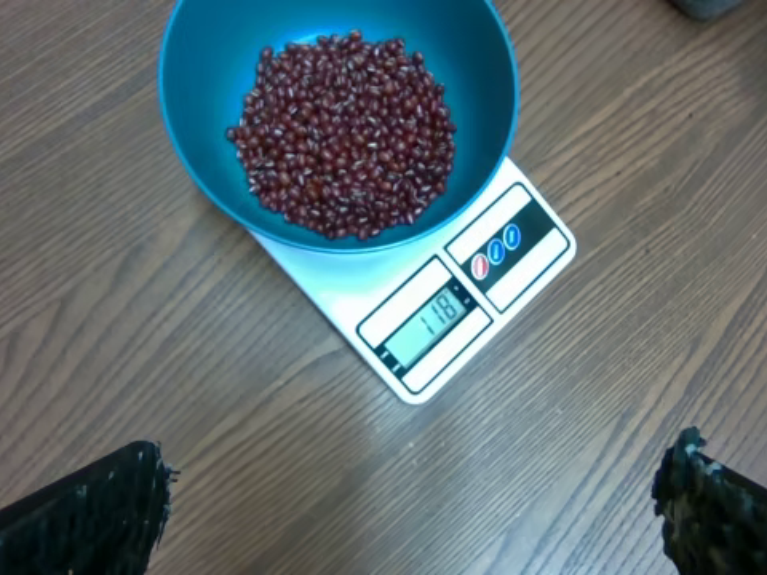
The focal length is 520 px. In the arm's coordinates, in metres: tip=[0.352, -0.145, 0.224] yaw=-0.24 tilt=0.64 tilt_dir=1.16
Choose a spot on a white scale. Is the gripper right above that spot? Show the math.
White scale: pixel (421, 301)
Going straight down, the gripper lands at: (373, 407)
Error right in the image: about 0.027 m
Error up in the image: about 0.063 m
Image right, in the arm's axes = (cos(yaw), sin(yaw)) = (cos(-0.24), sin(-0.24)) = (0.971, -0.238)
Image up, in the arm's axes = (-sin(yaw), cos(yaw)) = (0.238, 0.971)
Move = error right * image right + error up * image up = 0.027 * (0.971, -0.238) + 0.063 * (0.238, 0.971) = (0.041, 0.055) m
New position = tip + move = (0.352, -0.145) + (0.041, 0.055) = (0.393, -0.090) m
Length of the move = sqrt(0.041^2 + 0.055^2) = 0.069 m
Lined up (within 0.02 m)? 0.069 >= 0.02, so no
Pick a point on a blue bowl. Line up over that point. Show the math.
Blue bowl: pixel (221, 31)
Going straight down, the gripper lands at: (373, 407)
Error right in the image: about -0.084 m
Error up in the image: about 0.193 m
Image right, in the arm's axes = (cos(yaw), sin(yaw)) = (cos(-0.24), sin(-0.24)) = (0.971, -0.238)
Image up, in the arm's axes = (-sin(yaw), cos(yaw)) = (0.238, 0.971)
Move = error right * image right + error up * image up = -0.084 * (0.971, -0.238) + 0.193 * (0.238, 0.971) = (-0.036, 0.207) m
New position = tip + move = (0.352, -0.145) + (-0.036, 0.207) = (0.316, 0.062) m
Length of the move = sqrt((-0.036)^2 + 0.207^2) = 0.210 m
Lined up before the move (within 0.02 m)? 0.210 >= 0.02, so no
